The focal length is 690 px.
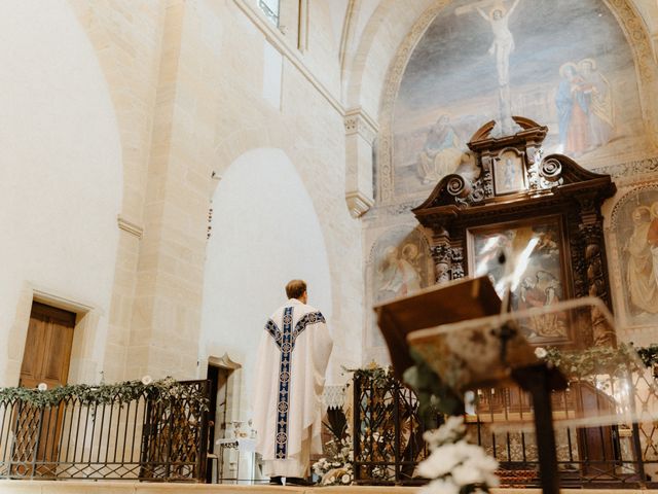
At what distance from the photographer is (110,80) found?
375 inches

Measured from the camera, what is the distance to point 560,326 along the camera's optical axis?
12.9m

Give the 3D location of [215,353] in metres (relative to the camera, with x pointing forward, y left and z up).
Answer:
(10.59, 1.74, -1.63)

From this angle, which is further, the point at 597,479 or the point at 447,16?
the point at 447,16

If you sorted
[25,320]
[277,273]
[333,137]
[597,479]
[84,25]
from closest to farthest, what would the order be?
[597,479], [25,320], [84,25], [277,273], [333,137]

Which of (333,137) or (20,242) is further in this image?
(333,137)

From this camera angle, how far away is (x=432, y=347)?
219cm

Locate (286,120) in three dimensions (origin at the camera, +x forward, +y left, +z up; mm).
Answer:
(13625, 842, 2484)

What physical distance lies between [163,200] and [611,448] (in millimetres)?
6380

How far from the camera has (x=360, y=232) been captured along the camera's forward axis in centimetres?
1608

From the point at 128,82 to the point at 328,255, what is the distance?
5970 mm

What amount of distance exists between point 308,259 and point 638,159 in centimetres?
672

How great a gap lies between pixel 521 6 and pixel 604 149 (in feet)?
13.6

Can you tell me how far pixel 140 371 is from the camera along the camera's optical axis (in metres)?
8.86

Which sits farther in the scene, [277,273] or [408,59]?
[408,59]

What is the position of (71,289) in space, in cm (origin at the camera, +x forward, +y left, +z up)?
(840, 313, -52)

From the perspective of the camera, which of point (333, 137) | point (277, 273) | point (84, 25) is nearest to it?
point (84, 25)

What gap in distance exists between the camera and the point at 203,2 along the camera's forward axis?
1100 cm

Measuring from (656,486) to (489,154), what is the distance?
10.4 metres

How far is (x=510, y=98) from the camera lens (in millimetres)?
15250

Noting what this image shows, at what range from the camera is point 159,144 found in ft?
32.8

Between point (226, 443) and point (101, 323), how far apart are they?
8.60ft

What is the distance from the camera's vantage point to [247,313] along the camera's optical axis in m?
11.5
